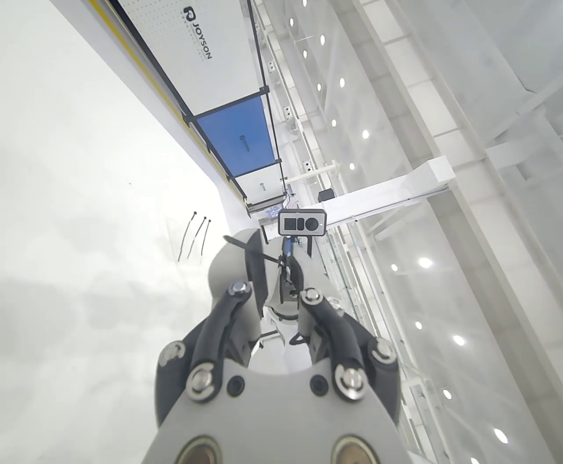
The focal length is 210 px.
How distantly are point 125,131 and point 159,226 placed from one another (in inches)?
6.21

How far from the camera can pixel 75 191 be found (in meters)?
0.20

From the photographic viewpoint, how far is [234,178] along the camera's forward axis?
3.37 m

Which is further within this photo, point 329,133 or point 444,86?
point 329,133

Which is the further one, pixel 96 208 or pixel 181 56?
pixel 181 56

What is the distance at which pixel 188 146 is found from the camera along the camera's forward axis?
202.4cm

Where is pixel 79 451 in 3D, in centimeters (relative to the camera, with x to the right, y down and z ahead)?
(-14.9, 15.4, 13.6)

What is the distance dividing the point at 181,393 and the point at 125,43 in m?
2.35

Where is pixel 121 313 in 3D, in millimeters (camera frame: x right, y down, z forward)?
(-171, 74, 214)

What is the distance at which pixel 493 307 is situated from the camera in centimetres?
260.8

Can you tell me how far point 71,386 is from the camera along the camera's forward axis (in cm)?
14.9

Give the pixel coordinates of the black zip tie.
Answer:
(243,247)

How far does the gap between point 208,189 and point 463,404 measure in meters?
5.19

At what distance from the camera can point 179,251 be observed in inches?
14.37

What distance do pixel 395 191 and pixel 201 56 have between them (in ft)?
9.77

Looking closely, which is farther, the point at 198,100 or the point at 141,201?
the point at 198,100

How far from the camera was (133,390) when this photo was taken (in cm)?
19.8

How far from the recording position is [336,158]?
495.9 centimetres
